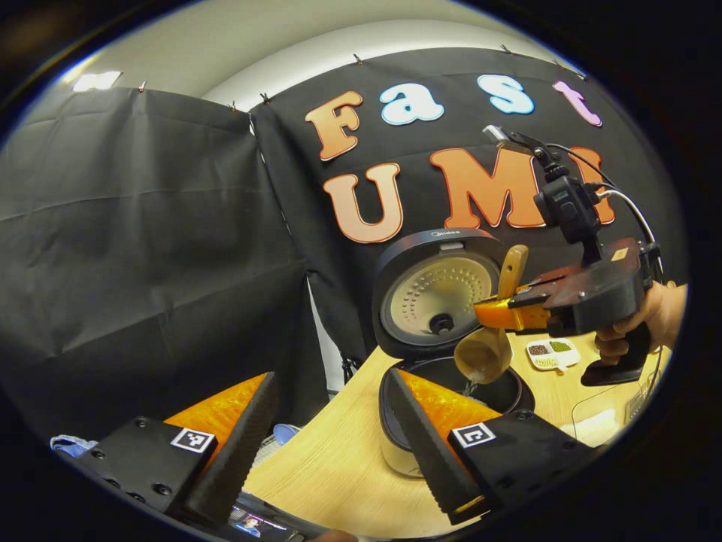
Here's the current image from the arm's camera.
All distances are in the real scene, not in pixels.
> Between the spot at pixel <143, 269> and the spot at pixel <469, 184>, what's the distance?
The spot at pixel <469, 184> lies at a distance from the spot at pixel <143, 269> of about 97.8 centimeters.
> How big is the depth gap between the spot at pixel <469, 184> and the spot at pixel <195, 262>?
With the spot at pixel <195, 262> set to zero depth, the spot at pixel <469, 184> sits at 9.1 centimeters.
> The spot at pixel <347, 131> is how far from the camera?
The distance from the camera to the spot at pixel <347, 131> is 81.8 centimeters.
> What is the depth value of the spot at pixel <409, 225>?
In this image, the depth of the spot at pixel <409, 225> is roughly 81.2 centimeters.
